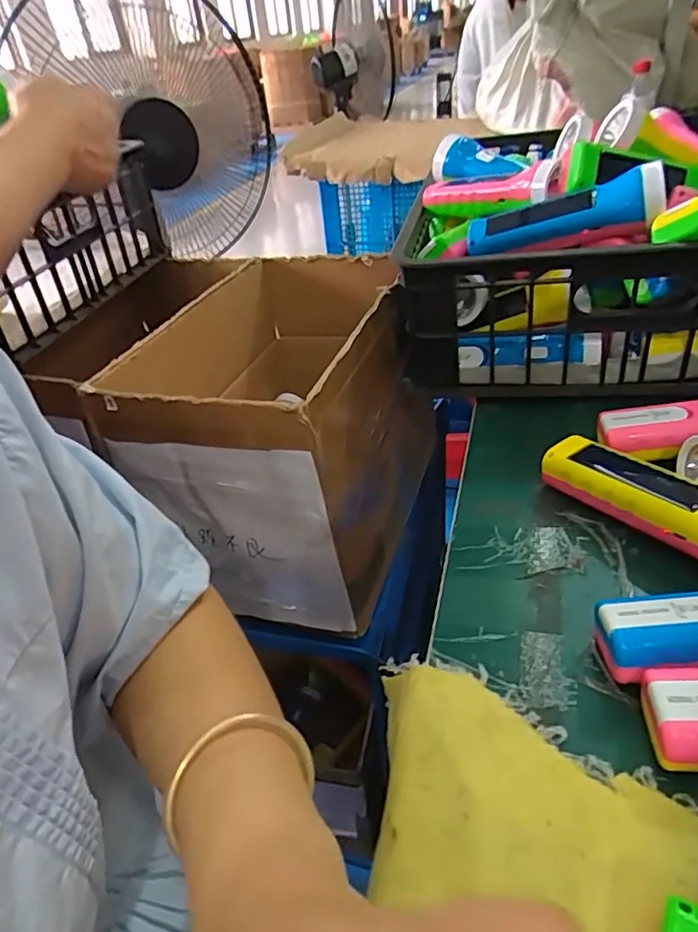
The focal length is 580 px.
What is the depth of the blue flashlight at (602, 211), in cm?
49.9
